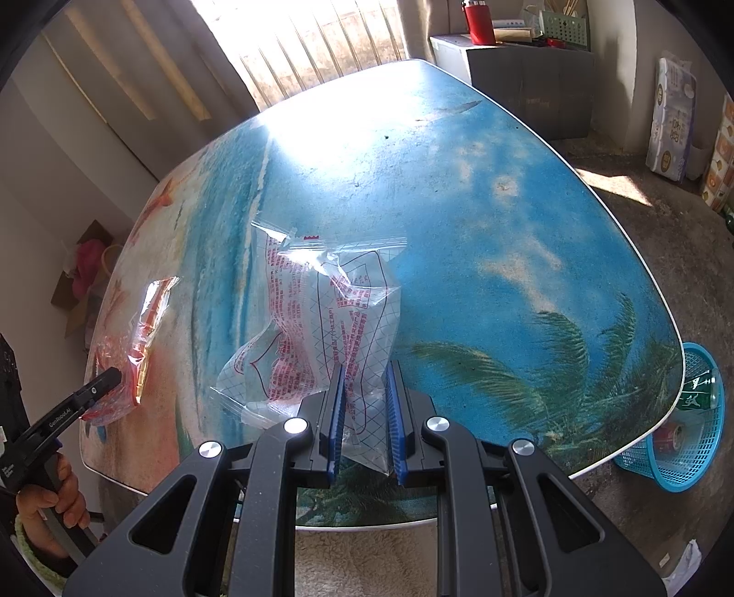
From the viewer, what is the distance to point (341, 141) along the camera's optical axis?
250mm

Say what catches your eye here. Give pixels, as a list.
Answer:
- crumpled transparent bag (321, 330)
- blue mesh basket (684, 441)

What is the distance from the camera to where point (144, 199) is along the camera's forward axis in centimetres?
93.5

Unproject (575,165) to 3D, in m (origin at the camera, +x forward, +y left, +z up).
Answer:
(0.706, -0.758, 0.494)

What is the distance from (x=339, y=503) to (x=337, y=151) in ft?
0.899

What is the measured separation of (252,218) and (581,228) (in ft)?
0.835

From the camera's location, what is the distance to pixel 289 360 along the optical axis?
13.8 cm

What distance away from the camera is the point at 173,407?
0.163m

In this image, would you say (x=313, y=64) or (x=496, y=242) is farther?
(x=313, y=64)

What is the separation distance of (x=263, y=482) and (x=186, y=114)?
131.2 cm

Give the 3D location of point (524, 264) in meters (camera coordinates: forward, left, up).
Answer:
(0.135, -0.087, 0.021)

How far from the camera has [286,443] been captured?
6.7 centimetres

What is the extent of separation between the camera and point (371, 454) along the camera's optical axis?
0.106m

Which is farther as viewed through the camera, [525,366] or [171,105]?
[171,105]

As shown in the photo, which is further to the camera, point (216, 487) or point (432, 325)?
point (432, 325)

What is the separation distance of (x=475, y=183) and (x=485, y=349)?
11.7 cm

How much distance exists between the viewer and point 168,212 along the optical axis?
0.333 metres

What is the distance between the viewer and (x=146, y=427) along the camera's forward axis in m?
0.163
